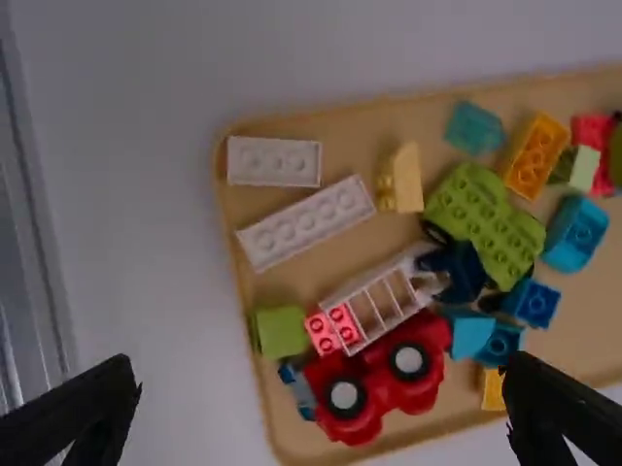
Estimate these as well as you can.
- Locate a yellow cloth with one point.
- Not found.
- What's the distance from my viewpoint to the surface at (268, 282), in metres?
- 0.275 m.
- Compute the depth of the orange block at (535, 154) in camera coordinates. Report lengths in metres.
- 0.295 m.
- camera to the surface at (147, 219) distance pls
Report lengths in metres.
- 0.268 m.
